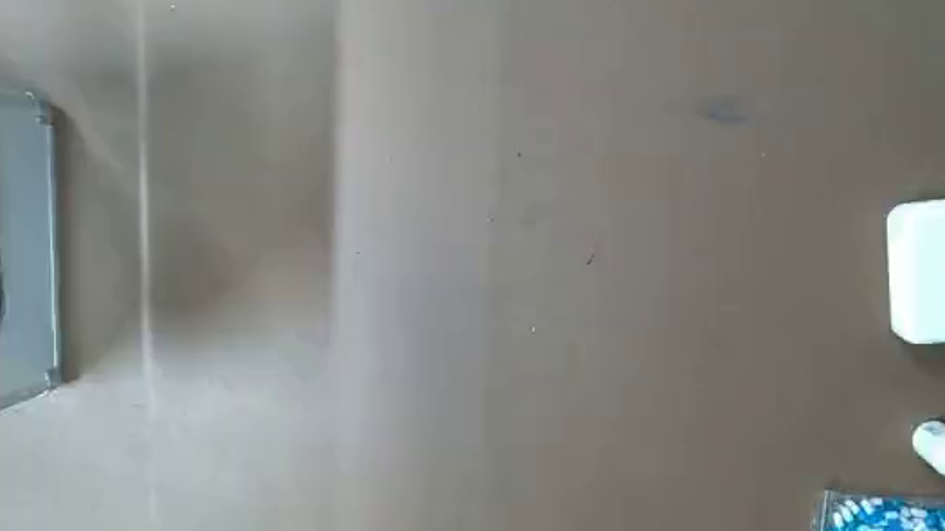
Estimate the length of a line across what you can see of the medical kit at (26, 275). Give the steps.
True span ~ 24.3 cm
Edges: (26, 94), (26, 400)
Apparent span = 400 - 94 = 306 px
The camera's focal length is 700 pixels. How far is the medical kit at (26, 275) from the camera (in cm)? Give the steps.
Depth = focal length * true span / apparent span = 700 * 24.3 / 306 = 55.6 cm
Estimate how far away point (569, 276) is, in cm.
56.5
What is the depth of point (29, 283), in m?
0.551
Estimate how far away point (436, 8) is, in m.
0.538
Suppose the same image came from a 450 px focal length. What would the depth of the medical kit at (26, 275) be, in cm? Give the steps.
Depth = focal length * true span / apparent span = 450 * 24.3 / 306 = 35.7 cm
